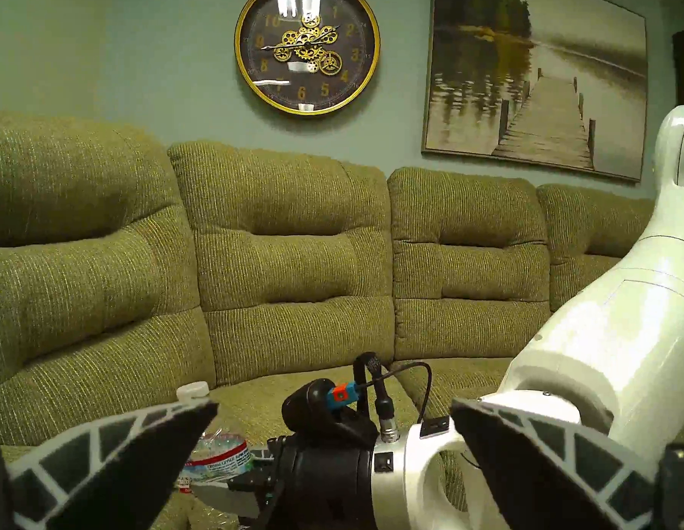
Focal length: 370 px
Input: Who's farther from the camera here, the spot at pixel (136, 220) or the spot at pixel (338, 64)?
Output: The spot at pixel (338, 64), it's more distant.
Input: Under 40 in from the camera, the spot at pixel (617, 63)? Reply YES or NO.
Output: NO
Input: At what distance from the camera does the spot at pixel (18, 213) appear? A rough figure will do.
Output: 21 in.
Input: is the spot at pixel (412, 281) further away than 77 in from cam
Reply YES or NO.
Output: NO
Input: From this vantage point, how far off is the spot at pixel (89, 388)? A rough figure will do.
Output: Depth: 23 in.
Input: What's the camera depth reading for the spot at pixel (402, 448)? A rough figure will do.
Output: The camera is 9 in from the spot at pixel (402, 448).
Input: Say how far the spot at pixel (402, 448) is from the spot at pixel (18, 213). A rough figure will do.
Output: Straight line: 27 in.
Input: How long would a straight line from the spot at pixel (136, 220) to the spot at pixel (412, 281) be? A rough figure will do.
Output: Approximately 34 in.
